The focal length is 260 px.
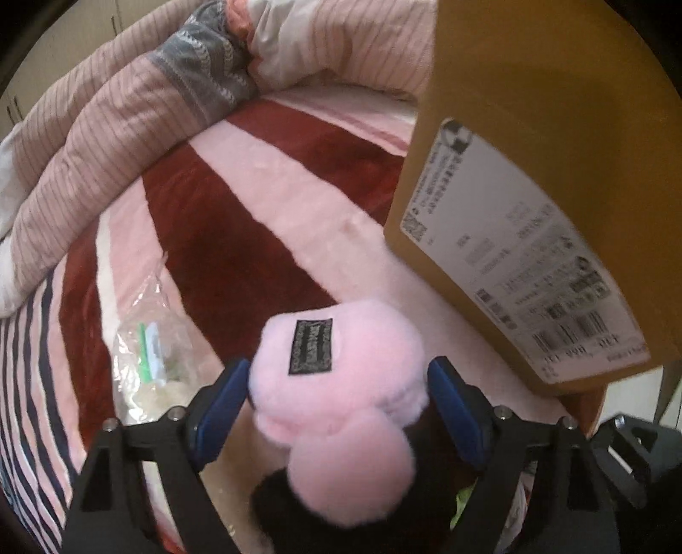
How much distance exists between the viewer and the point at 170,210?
0.19m

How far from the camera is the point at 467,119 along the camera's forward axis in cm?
6.7

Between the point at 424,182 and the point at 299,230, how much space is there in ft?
0.30

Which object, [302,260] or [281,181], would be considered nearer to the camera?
[302,260]

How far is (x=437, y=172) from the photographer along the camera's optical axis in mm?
95

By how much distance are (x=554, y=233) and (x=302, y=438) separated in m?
0.11

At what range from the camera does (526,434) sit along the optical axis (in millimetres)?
56

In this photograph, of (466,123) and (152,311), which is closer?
(466,123)

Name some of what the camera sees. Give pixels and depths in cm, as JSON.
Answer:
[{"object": "striped blanket", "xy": [255, 204], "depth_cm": 18.3}, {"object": "cardboard box", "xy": [532, 127], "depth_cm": 5.0}]

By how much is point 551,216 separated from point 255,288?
0.15 m

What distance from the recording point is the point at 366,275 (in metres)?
0.16

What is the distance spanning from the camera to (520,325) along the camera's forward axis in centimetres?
10.8

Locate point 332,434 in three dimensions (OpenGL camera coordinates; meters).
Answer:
(-0.003, -0.046, -0.072)

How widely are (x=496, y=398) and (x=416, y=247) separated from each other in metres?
0.10

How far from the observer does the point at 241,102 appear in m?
0.30

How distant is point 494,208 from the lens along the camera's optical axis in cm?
8.3

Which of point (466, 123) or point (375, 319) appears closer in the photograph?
point (466, 123)

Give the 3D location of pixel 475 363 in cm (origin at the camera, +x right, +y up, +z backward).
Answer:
(7.8, -4.3, -13.3)
